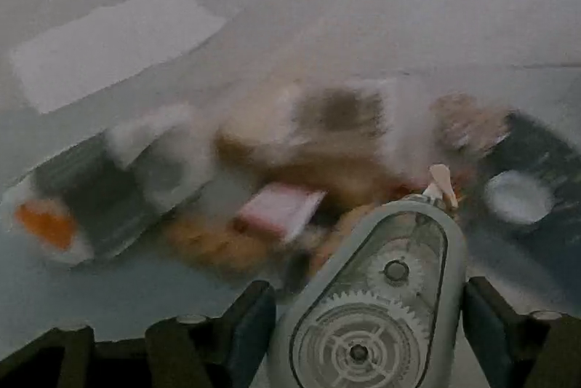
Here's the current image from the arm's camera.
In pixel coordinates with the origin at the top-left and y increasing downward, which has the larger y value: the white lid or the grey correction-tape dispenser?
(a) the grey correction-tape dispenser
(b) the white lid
a
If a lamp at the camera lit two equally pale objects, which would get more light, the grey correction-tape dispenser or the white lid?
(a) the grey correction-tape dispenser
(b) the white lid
a
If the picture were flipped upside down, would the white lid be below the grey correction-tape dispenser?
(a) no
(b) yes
b
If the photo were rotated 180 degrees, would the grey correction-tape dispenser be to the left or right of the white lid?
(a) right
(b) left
a
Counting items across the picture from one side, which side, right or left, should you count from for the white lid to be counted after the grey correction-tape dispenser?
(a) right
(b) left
b
